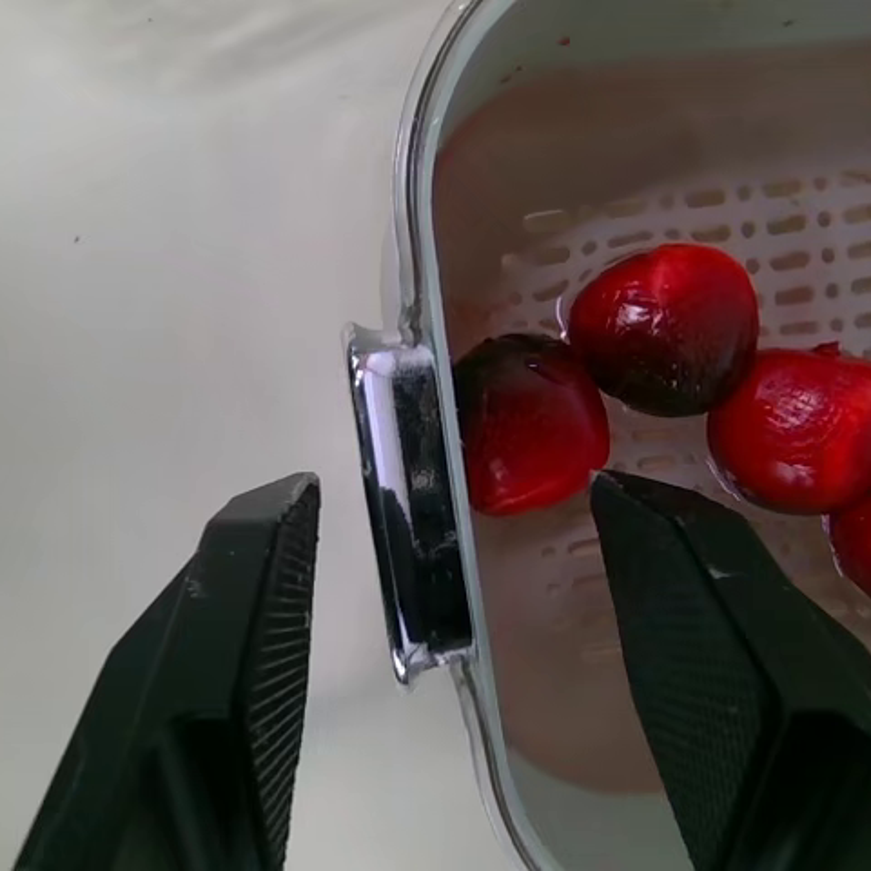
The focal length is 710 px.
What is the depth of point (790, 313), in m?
0.146
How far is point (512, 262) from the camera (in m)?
0.148
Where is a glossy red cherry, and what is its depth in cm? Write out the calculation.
Position in the image: (808, 430)
Endpoints: (750, 500), (864, 360)
Apparent span = sqrt((864 - 750)^2 + (500 - 360)^2) = 181 px
Physical span ≈ 3.0 cm
Depth = focal length * physical span / apparent span = 710 * 3.0 / 181 = 11.8 cm
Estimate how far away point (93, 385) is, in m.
0.158
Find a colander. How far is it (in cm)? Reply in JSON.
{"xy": [579, 135], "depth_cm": 14.4}
